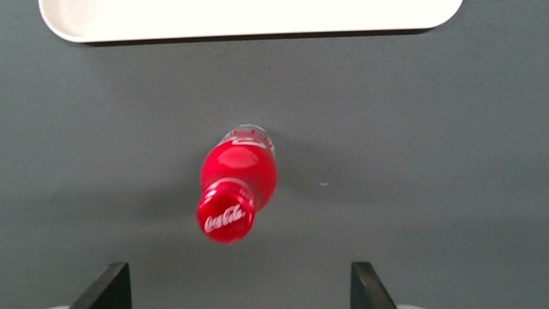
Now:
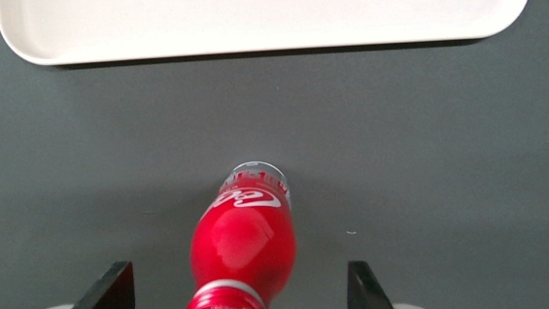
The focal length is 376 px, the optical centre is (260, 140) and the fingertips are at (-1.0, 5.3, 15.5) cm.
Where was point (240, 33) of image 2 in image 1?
[237, 20]
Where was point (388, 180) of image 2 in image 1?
[354, 141]
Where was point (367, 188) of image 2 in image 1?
[337, 148]
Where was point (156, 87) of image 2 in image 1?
[168, 63]
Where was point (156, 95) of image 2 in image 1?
[168, 69]
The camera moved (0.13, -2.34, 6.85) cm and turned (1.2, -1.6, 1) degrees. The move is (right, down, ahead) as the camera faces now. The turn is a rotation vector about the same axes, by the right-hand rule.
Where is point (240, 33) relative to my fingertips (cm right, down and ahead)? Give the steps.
Same point in image 1: (237, 20)
Lens distortion: small
Without the rotation = (237, 20) rotated by (-1.2, 1.6, -1) degrees = (246, 29)
Parallax in x = 246 - 240 = 6 px, too small to triangulate
Estimated depth ≈ 27.6 cm
Right of the camera = (x - centre x) * depth / focal length = (240 - 260) * 27.6 / 376 = -1.5 cm
Down from the camera = (y - centre y) * depth / focal length = (33 - 140) * 27.6 / 376 = -7.9 cm
Offset = (right, down, depth) - fingertips = (-1.5, -7.9, 27.6) - (-1.0, 5.3, 15.5) = (-0.5, -13.2, 12.1) cm
Between the fingers? no
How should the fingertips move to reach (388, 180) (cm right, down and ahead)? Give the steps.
Same point in image 1: (354, 141)
Lens distortion: small
Without the rotation = (354, 141) rotated by (-1.2, 1.6, -1) degrees = (365, 147)
Parallax in y = 147 - 180 = -33 px
Pixels from centre = 147 - 140 = 7 px
Depth = (focal length * move down - pixels from centre * move ahead) / parallax = (376 * (-2.34) - 7 * 6.85) / (-33) = (-879.84 - 47.95) / (-33) = -927.79 / (-33) = 28.1 cm
Right of the camera = (x - centre x) * depth / focal length = (388 - 260) * 28.1 / 376 = 9.6 cm
Down from the camera = (y - centre y) * depth / focal length = (180 - 140) * 28.1 / 376 = 3.0 cm
Offset = (right, down, depth) - fingertips = (9.6, 3.0, 28.1) - (-1.0, 5.3, 15.5) = (10.6, -2.3, 12.6) cm
Between the fingers? no
